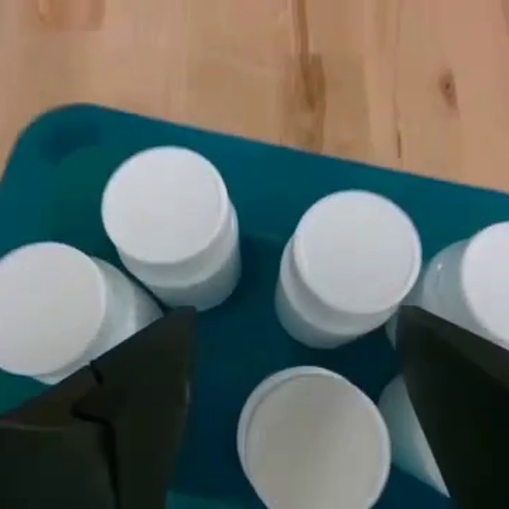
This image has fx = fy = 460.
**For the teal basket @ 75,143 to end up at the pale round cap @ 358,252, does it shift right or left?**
Right

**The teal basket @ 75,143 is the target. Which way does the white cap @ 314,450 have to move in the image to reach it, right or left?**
Left

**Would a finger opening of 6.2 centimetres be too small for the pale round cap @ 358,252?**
No

